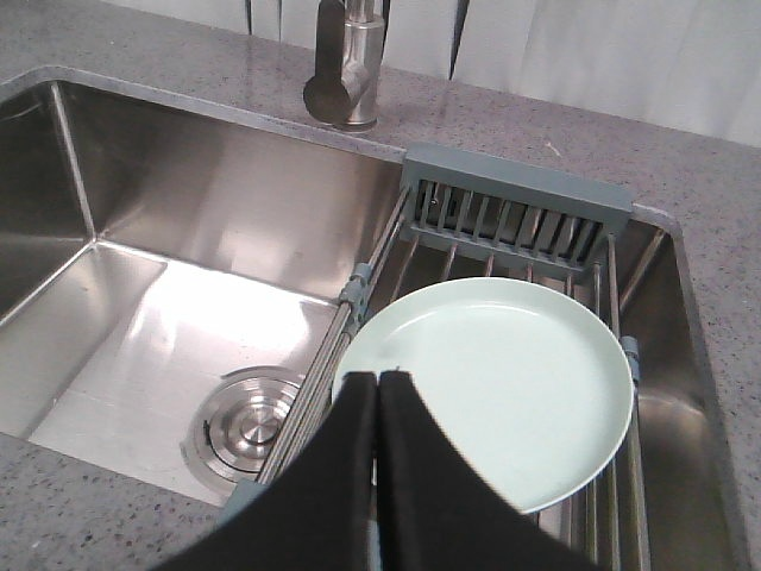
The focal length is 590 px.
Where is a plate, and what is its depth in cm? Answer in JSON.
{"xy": [521, 375], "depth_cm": 38.8}
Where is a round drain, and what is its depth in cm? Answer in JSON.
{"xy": [236, 422], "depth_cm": 53.9}
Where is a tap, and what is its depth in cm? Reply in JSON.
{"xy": [341, 89], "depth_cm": 47.1}
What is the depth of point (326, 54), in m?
0.456
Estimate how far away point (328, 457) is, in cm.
8.4
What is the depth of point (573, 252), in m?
0.517
